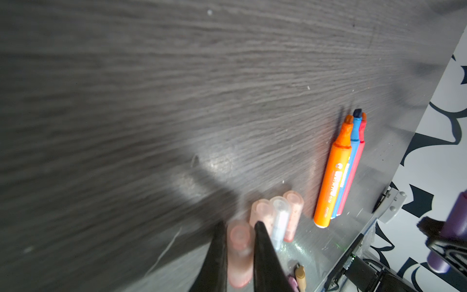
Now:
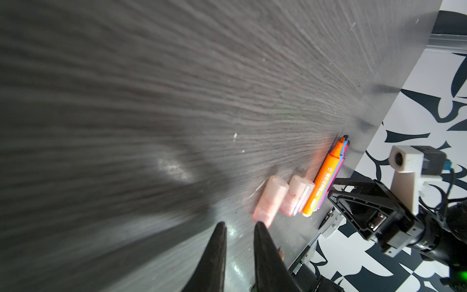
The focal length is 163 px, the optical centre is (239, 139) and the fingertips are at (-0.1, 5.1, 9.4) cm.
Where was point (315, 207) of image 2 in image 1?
[331, 215]
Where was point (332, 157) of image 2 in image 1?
[339, 148]
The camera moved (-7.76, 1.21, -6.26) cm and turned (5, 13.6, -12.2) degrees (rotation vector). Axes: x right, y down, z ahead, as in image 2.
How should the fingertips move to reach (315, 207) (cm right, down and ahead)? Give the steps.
In image 1: (331, 215)
Lens distortion: small
Corrected for the turn = (331, 215) rotated by (-5, -13.6, 12.2) degrees = (270, 239)
Shift in x = 270 − 315 = -45 px
Pixels from centre = 270 − 239 = 31 px
Depth = (focal length × move right − pixels from centre × move ahead) / shift = (163 × (-7.76) − 31 × (-6.26)) / (-45) = (-1264.88 − (-194.06)) / (-45) = -1070.82 / (-45) = 23.8 cm
Right of the camera ≈ 11.0 cm
Down from the camera ≈ 9.3 cm
From the fingertips = (right, down, depth) − fingertips = (11.0, 9.3, 23.8) − (-0.1, 5.1, 9.4) = (11.1, 4.2, 14.4) cm
Between the fingers? no
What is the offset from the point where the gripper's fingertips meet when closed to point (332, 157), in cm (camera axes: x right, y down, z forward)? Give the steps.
In image 1: (339, 148)
Lens distortion: small
Corrected for the turn = (339, 148) rotated by (-5, -13.6, 12.2) degrees = (288, 176)
Shift in x = 288 − 332 = -44 px
Pixels from centre = 288 − 239 = 49 px
Depth = (focal length × move right − pixels from centre × move ahead) / shift = (163 × (-7.76) − 49 × (-6.26)) / (-44) = (-1264.88 − (-306.74)) / (-44) = -958.14 / (-44) = 21.8 cm
Right of the camera ≈ 12.5 cm
Down from the camera ≈ 2.2 cm
From the fingertips = (right, down, depth) − fingertips = (12.5, 2.2, 21.8) − (-0.1, 5.1, 9.4) = (12.6, -2.9, 12.4) cm
Between the fingers? no
